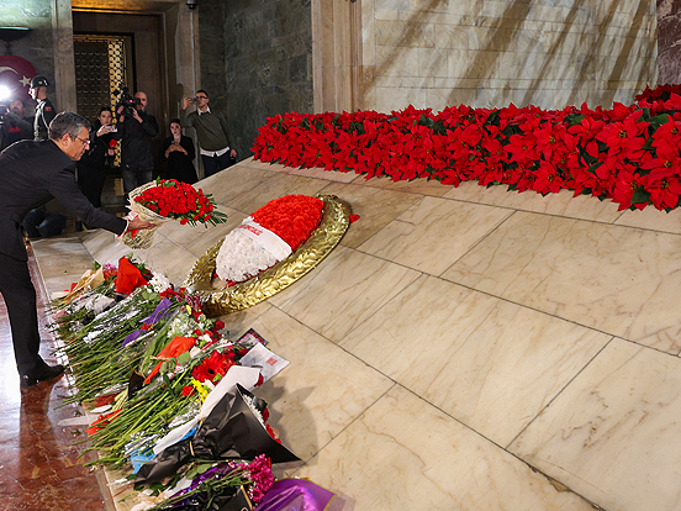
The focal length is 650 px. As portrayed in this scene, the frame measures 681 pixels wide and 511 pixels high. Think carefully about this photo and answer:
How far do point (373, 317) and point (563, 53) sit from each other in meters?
8.37

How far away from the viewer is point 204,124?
918 cm

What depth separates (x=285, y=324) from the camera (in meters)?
3.67

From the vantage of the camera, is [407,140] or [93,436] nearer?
[93,436]

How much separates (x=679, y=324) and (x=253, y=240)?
102 inches

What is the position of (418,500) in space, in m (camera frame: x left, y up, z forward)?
(-0.26, -0.83, 2.19)

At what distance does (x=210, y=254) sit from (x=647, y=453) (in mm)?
3432

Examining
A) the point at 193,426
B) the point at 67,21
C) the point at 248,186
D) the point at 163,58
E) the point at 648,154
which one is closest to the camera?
the point at 193,426

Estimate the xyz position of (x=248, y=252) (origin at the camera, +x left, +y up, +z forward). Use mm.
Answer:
(601, 20, 4206)

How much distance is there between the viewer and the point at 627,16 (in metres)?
10.7

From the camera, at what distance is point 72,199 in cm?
379

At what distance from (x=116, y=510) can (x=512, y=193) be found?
2.79 metres

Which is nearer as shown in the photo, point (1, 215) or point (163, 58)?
point (1, 215)

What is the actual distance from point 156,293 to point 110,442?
137 centimetres

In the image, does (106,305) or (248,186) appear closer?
(106,305)

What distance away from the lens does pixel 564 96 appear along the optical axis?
1033 cm

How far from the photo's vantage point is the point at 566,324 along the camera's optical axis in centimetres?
267

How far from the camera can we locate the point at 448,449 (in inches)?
92.9

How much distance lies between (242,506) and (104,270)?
3258 mm

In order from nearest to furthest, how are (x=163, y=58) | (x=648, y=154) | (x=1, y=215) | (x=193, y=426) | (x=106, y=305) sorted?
(x=193, y=426) → (x=648, y=154) → (x=1, y=215) → (x=106, y=305) → (x=163, y=58)

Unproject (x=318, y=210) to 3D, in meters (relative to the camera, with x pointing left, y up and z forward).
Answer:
(0.16, 0.32, 4.66)

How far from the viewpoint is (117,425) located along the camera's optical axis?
9.22 feet

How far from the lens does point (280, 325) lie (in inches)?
145
